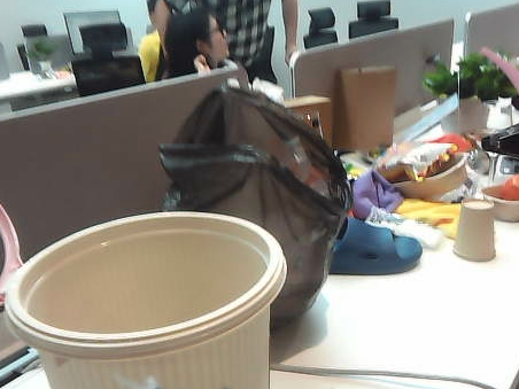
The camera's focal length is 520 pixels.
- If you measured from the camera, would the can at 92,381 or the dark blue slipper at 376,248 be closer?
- The can
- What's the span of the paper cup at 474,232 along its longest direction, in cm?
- Approximately 11.3 cm
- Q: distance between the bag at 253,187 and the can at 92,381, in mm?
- Approximately 299 mm
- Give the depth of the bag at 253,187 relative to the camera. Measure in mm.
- Approximately 623 mm
